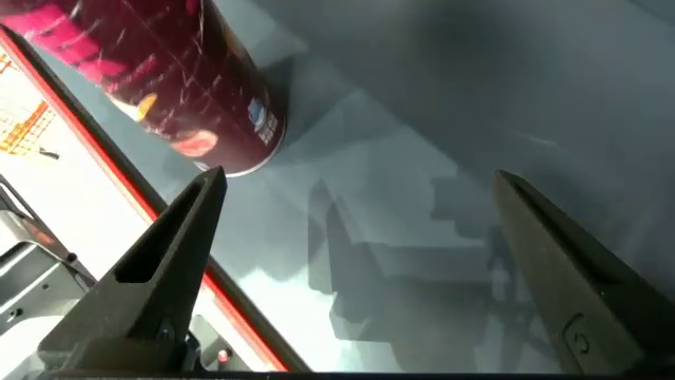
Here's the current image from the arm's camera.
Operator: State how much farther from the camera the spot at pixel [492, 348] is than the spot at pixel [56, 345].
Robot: Roughly 13 centimeters
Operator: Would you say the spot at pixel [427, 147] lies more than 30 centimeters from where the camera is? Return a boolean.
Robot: False
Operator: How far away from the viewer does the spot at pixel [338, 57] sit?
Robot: Roughly 25 centimeters
